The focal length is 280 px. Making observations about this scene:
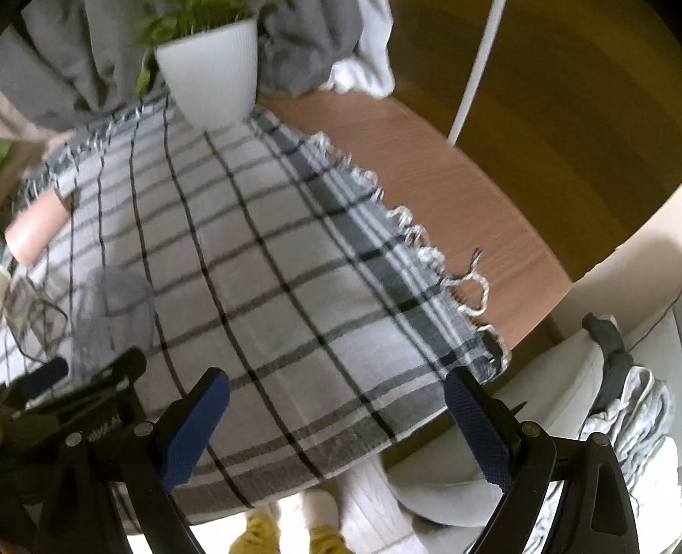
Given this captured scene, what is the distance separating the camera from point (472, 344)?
212mm

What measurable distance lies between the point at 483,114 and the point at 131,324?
0.450 m

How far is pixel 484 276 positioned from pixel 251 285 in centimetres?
21.4

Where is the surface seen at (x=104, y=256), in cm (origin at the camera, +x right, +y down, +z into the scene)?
(-26.6, -2.7, 23.6)

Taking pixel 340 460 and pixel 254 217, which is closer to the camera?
pixel 340 460

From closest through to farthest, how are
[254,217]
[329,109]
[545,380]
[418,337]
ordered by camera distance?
[418,337]
[254,217]
[329,109]
[545,380]

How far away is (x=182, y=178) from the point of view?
0.949 feet

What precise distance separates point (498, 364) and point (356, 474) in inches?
31.49

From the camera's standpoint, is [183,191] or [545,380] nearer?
[183,191]

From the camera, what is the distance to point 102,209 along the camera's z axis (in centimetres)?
26.9

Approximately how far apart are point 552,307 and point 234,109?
1.533 ft

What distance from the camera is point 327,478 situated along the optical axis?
0.537ft

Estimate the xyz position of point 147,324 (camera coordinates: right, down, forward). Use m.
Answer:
(-0.171, 0.040, 0.205)

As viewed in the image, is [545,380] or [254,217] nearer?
[254,217]

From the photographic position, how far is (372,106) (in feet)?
1.271

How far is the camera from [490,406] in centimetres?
7.6

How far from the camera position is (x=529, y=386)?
600mm

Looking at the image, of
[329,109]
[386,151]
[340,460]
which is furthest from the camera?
[329,109]

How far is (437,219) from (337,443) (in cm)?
22.9

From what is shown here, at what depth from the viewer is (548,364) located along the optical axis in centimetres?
62.9

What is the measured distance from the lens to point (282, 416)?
0.592 ft

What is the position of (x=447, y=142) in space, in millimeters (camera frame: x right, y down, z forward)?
(152, -194, 353)

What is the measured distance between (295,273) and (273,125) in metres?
0.227
